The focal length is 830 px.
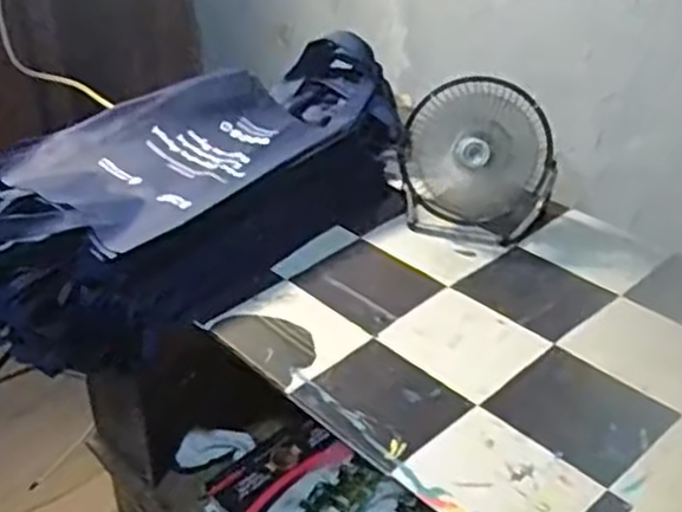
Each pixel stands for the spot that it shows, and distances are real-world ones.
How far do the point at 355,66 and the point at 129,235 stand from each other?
0.484 meters

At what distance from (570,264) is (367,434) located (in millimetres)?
388

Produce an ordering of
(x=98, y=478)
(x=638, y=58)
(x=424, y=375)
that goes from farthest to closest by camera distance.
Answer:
(x=98, y=478) → (x=638, y=58) → (x=424, y=375)

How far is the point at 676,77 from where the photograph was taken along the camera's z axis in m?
1.090

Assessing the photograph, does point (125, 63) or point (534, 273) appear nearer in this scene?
point (534, 273)

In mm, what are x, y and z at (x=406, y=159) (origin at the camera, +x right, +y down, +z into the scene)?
(82, -128, 1123)

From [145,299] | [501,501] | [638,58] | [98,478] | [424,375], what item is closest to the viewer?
[501,501]

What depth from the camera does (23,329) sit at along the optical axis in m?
0.959

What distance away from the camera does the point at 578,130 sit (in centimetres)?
121.3

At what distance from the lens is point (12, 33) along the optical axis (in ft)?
5.010

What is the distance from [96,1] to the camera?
1650 mm

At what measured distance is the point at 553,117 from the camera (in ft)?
4.024

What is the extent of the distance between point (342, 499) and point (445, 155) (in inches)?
19.90

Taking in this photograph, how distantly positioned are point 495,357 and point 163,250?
1.274 feet

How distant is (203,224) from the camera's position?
98.5 centimetres

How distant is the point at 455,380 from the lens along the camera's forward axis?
870 mm

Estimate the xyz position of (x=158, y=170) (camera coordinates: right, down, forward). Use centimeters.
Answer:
(-24.6, -11.4, 109.2)

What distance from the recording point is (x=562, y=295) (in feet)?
3.266

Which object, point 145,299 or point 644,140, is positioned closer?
point 145,299

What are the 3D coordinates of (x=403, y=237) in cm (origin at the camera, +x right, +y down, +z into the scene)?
(7.6, -2.4, 108.0)

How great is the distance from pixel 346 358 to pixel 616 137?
53.2 cm

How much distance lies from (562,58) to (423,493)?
68.9 cm
